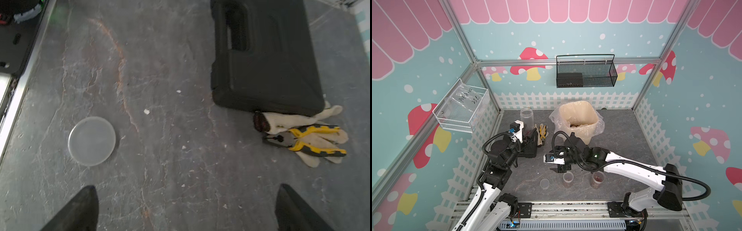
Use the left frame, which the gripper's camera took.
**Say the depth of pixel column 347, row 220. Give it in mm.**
about 419 mm

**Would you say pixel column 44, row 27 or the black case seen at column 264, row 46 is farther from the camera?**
the black case seen at column 264, row 46

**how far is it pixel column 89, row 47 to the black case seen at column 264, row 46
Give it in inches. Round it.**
about 11 in

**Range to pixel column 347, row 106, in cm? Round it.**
about 49 cm

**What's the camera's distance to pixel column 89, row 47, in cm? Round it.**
about 32 cm

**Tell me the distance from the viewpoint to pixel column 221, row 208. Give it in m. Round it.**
about 0.34 m

